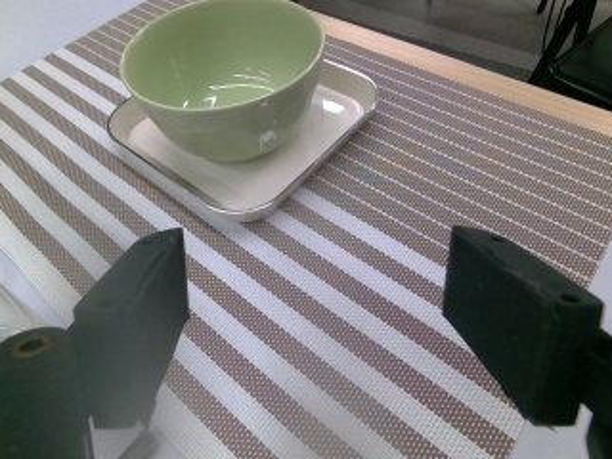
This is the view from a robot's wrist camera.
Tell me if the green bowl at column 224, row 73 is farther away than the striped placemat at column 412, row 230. yes
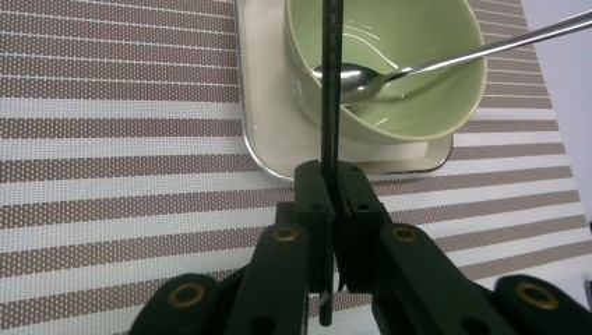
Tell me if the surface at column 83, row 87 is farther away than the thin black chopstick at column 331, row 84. yes
